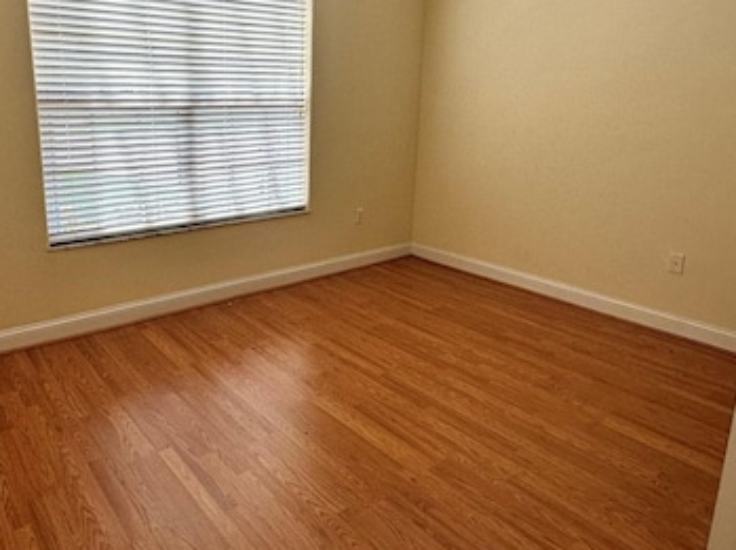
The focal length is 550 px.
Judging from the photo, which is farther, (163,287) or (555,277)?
(555,277)

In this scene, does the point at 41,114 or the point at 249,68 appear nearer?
the point at 41,114

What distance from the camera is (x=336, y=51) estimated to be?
145 inches

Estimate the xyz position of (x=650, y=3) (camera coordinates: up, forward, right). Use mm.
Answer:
(1535, 3231, 1522)

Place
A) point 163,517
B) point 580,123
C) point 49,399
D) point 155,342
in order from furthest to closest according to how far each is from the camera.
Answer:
point 580,123 > point 155,342 > point 49,399 > point 163,517

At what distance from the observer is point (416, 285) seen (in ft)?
13.5

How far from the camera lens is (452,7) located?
407 cm

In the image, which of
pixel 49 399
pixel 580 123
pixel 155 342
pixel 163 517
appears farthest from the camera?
pixel 580 123

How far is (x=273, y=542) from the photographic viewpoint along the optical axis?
174 cm

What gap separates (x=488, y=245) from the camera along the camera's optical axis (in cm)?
432

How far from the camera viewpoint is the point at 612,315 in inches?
149

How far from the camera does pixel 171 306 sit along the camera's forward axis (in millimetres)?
3258

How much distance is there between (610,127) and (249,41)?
2.25 m

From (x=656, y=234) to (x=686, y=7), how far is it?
1.24 metres

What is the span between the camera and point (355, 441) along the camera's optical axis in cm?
226

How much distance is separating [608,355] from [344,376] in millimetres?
1430

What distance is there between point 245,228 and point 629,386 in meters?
2.25

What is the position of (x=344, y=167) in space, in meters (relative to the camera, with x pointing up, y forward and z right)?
(0.82, 4.04, -0.21)

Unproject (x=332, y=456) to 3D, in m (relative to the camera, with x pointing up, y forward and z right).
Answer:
(-0.67, 2.16, -0.16)

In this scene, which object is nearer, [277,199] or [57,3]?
[57,3]

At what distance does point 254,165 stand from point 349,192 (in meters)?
0.89

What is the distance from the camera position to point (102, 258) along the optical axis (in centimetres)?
287

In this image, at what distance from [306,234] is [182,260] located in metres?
1.01
